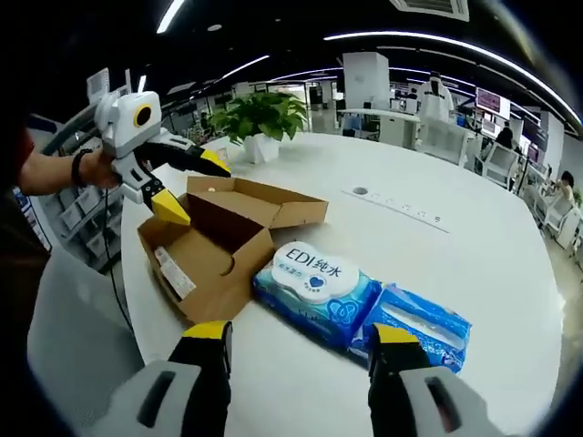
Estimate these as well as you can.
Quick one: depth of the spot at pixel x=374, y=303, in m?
About 0.190 metres from the camera.
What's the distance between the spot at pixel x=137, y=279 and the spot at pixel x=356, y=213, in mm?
The distance is about 527 millimetres.
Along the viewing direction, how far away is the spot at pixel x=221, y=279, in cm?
Its depth is about 20.9 centimetres.
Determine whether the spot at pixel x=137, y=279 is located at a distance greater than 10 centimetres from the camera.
Yes.
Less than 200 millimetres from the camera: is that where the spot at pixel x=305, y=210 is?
No.
